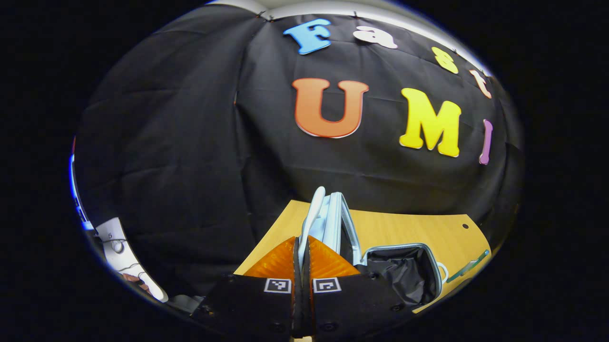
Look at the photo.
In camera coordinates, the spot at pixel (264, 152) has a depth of 65.3 centimetres.
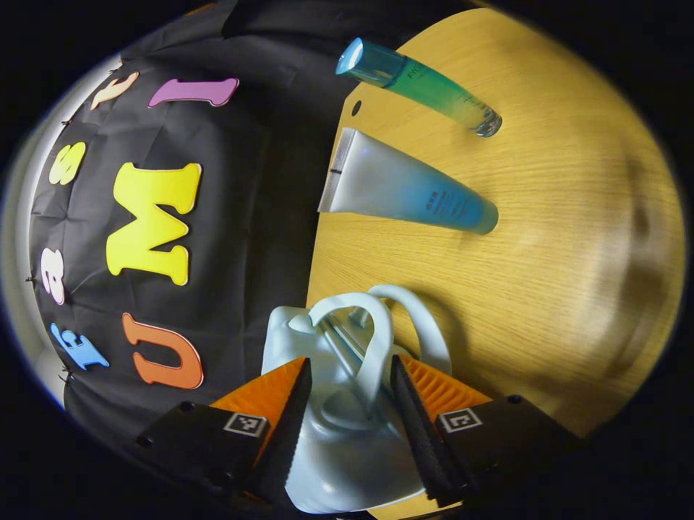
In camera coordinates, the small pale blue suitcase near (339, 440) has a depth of 8.9 centimetres.
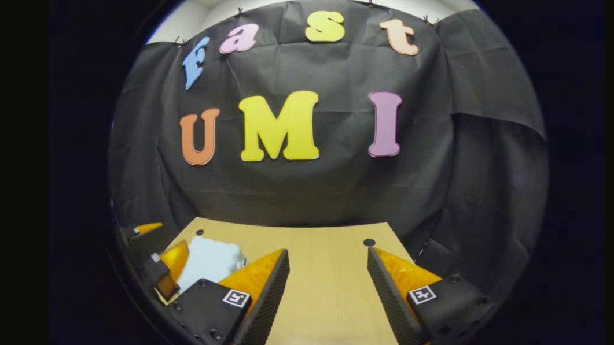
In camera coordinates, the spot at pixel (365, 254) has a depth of 60.3 centimetres.
